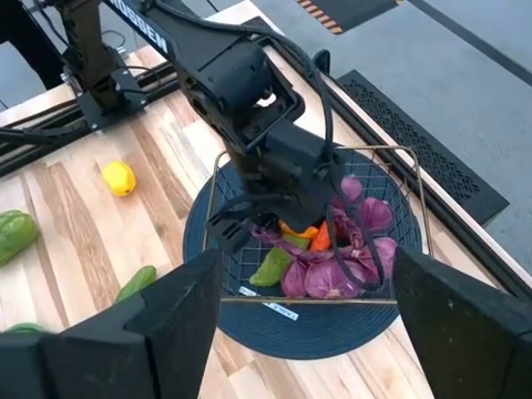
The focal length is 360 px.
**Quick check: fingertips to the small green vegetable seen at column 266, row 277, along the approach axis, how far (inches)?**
Approx. 14.1 inches

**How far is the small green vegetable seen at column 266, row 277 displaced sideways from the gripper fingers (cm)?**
2.4 centimetres to the left

